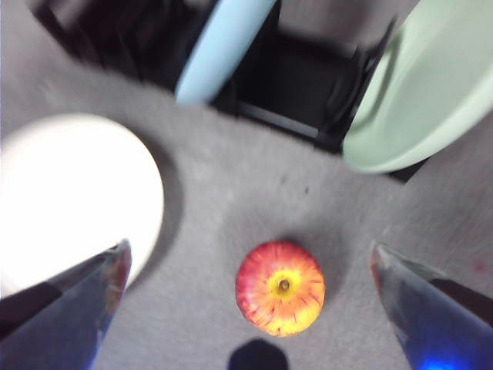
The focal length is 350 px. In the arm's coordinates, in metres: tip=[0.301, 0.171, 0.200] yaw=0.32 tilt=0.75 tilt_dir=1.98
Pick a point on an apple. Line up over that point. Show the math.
Apple: pixel (280, 277)
Where the gripper would land: (263, 283)
Gap right in the picture ≈ 0.012 m
Gap up in the picture ≈ 0.004 m
Picture right, in the arm's axes = (cos(yaw), sin(yaw)) = (cos(0.32), sin(0.32)) = (0.949, 0.315)
Picture up, in the arm's axes = (-sin(yaw), cos(yaw)) = (-0.315, 0.949)
Move = gap right × picture right + gap up × picture up = 0.012 × (0.949, 0.315) + 0.004 × (-0.315, 0.949) = (0.010, 0.008) m
Target = tip + move = (0.301, 0.171) + (0.010, 0.008) = (0.311, 0.179) m
Distance to move = √(0.010² + 0.008²) = 0.013 m
Lined up before moving (within 0.02 m)? 0.013 < 0.02, so yes
